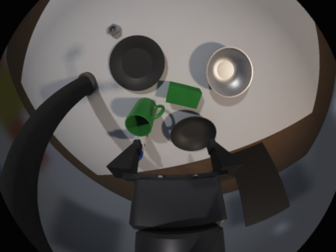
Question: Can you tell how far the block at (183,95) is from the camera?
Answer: 0.299 metres

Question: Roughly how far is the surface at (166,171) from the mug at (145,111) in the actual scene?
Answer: 2.198 metres

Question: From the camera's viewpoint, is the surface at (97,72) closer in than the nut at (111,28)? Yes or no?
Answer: No

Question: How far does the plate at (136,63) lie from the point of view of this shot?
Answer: 0.280 metres

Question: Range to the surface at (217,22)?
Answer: 0.189 metres

